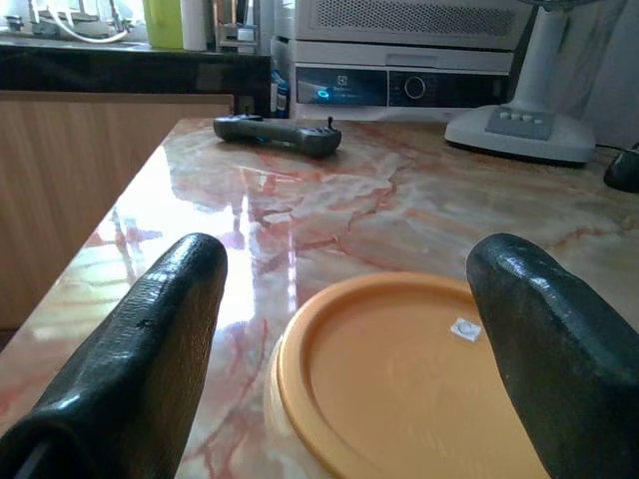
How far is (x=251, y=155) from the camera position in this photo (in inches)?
23.37

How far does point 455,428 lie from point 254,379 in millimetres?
125

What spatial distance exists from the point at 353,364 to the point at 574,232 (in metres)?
0.357

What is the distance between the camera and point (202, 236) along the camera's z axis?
0.103 m

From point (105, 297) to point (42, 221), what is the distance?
3.026 ft

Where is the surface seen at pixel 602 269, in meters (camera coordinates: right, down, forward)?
(0.254, 0.029, 0.364)

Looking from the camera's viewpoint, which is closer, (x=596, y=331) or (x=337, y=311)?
(x=596, y=331)

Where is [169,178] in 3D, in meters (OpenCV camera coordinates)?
(-0.190, -0.074, 0.498)

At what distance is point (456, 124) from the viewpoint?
70.5 cm

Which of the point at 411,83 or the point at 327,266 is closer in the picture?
the point at 327,266

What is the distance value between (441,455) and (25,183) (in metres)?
1.144

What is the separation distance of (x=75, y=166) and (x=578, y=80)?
3.764 feet

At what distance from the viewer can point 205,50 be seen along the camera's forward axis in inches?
37.61

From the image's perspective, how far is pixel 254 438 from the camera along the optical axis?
21.1 centimetres

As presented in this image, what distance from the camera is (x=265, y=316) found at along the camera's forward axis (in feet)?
0.958

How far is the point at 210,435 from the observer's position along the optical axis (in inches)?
8.24

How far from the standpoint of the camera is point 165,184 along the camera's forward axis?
0.478m

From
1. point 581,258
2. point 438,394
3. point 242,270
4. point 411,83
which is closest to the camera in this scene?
point 438,394

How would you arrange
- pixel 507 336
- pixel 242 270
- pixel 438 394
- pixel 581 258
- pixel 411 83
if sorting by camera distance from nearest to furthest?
pixel 507 336, pixel 438 394, pixel 242 270, pixel 581 258, pixel 411 83

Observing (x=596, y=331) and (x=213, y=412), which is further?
(x=213, y=412)

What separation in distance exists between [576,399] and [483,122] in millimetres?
722

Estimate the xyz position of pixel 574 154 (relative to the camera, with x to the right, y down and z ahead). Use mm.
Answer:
(391, -130, 622)

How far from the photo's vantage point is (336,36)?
33.55 inches
